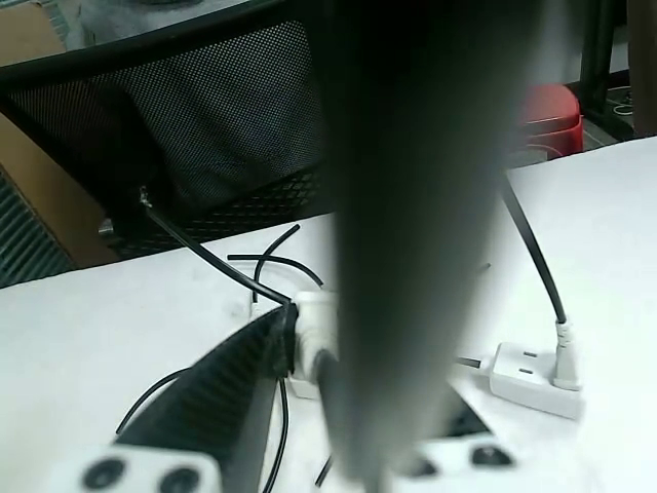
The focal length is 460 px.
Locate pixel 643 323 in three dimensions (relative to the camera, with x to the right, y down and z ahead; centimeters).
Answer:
(19.7, 5.1, 28.7)

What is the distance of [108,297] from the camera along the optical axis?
0.439 m

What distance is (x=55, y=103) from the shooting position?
615 mm

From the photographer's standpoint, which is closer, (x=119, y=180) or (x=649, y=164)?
(x=649, y=164)

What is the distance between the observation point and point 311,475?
255 millimetres

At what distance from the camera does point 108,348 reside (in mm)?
381

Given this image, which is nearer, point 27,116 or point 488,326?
point 488,326

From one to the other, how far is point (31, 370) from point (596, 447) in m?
0.409

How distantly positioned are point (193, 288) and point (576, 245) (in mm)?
313

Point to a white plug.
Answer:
[313, 313]

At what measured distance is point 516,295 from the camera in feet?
1.064

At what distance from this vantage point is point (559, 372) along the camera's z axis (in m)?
0.246

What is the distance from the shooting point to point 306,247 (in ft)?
1.389

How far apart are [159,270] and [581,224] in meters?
0.372

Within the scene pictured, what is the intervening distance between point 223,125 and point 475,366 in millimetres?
505

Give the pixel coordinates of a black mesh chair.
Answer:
(205, 124)

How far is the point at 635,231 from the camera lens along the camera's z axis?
0.348 metres

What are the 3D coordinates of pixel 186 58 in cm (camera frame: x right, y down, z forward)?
(-17.3, -23.1, 59.4)

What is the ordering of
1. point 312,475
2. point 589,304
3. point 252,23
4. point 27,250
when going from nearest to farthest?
point 312,475 → point 589,304 → point 252,23 → point 27,250

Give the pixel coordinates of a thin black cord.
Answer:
[205,252]
